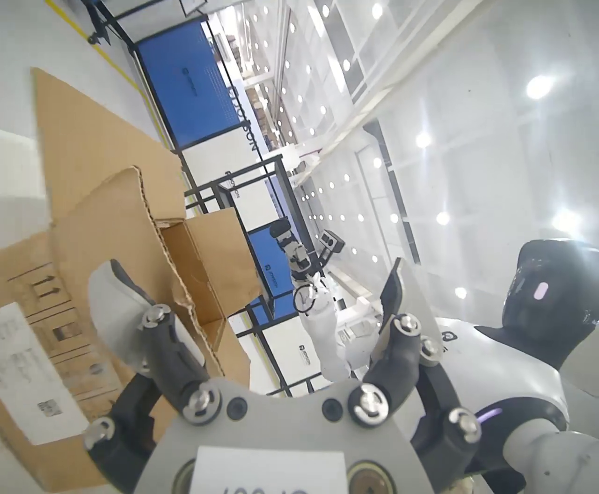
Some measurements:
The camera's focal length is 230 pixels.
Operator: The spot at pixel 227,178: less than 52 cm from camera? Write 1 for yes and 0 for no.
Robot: 0
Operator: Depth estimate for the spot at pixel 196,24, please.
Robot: About 260.9 cm.
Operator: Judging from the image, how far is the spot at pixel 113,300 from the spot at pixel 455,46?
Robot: About 605.8 cm.
